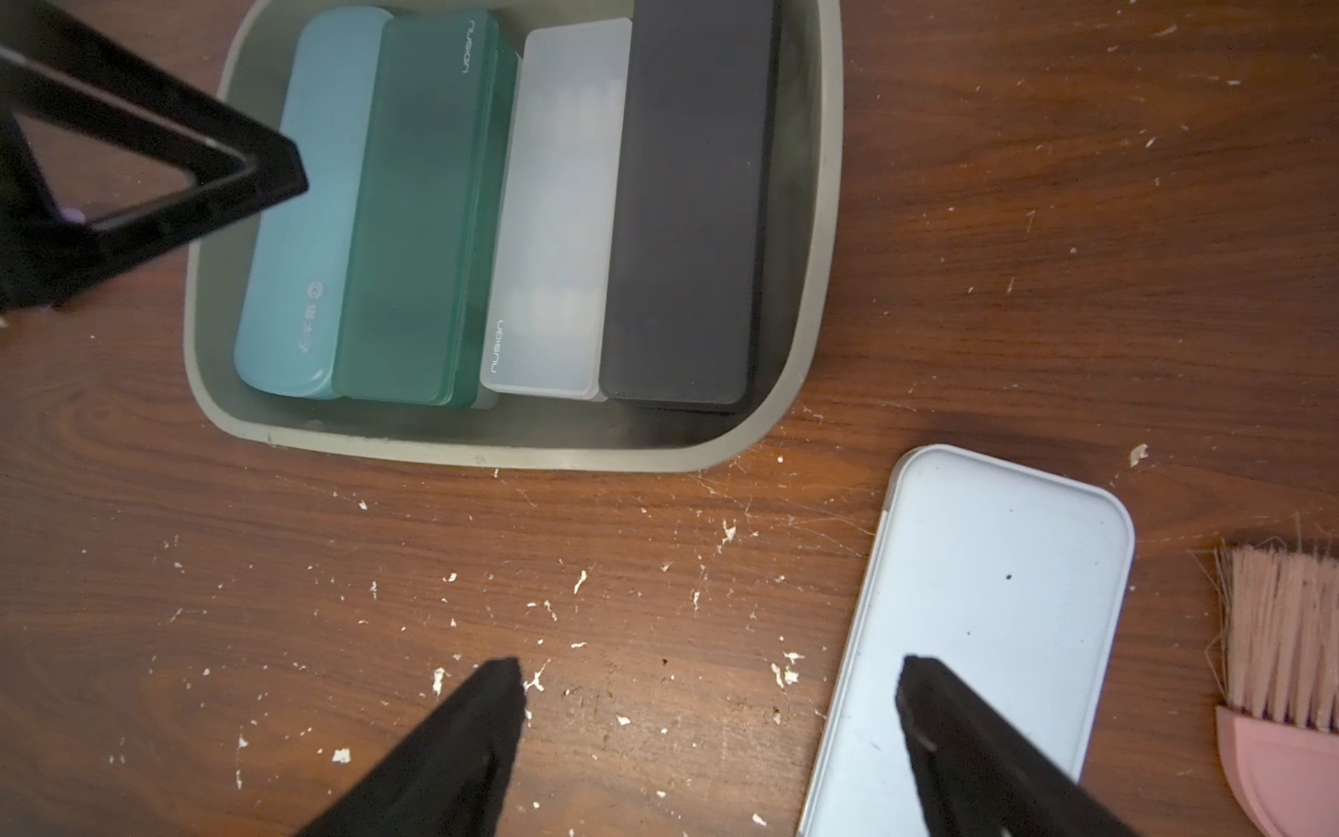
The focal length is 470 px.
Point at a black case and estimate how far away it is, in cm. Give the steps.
Position in the image: (690, 210)
Opposite edges: (617, 196), (764, 207)
Size in the image = sqrt((764 - 617)^2 + (207 - 196)^2) = 147 px
Physical size: about 7.1 cm
Depth = focal length * physical size / size in the image = 470 * 7.1 / 147 = 22.7 cm
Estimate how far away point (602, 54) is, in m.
0.27
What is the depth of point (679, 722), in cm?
24.2
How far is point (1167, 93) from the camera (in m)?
0.22
